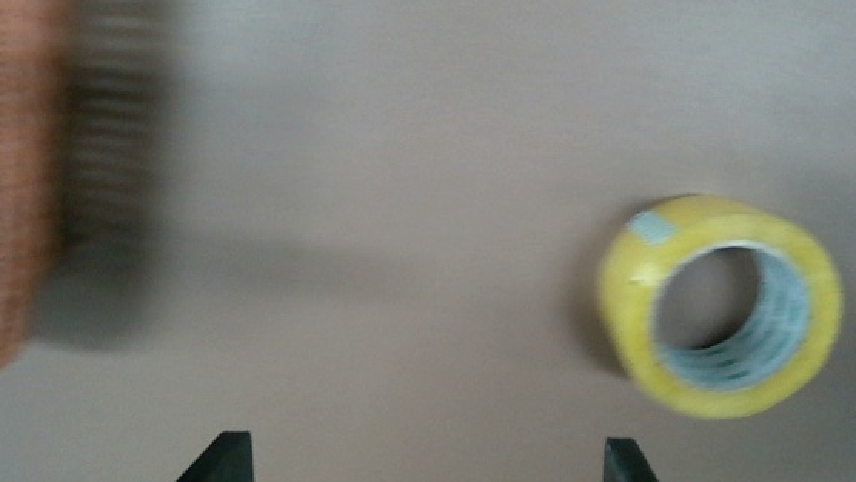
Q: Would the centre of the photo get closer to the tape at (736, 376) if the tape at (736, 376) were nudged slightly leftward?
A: yes
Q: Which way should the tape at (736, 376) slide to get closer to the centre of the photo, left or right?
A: left
